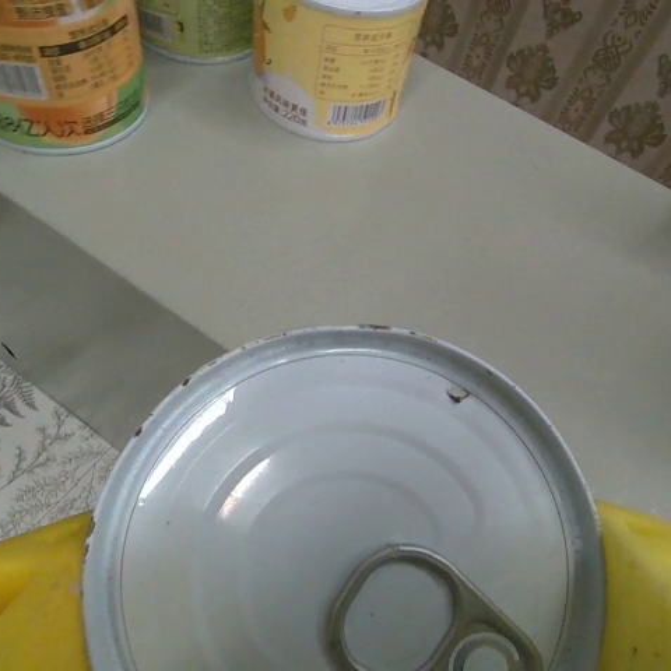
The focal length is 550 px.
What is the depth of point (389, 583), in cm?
7.7
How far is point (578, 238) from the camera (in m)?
0.248
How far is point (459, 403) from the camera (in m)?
0.082
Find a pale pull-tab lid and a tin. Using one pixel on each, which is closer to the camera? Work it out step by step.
Pale pull-tab lid: pixel (481, 628), depth ≈ 7.5 cm
Tin: pixel (332, 59), depth ≈ 22.0 cm
Comparison: 7.5 < 22.0
Closer to the camera: pale pull-tab lid
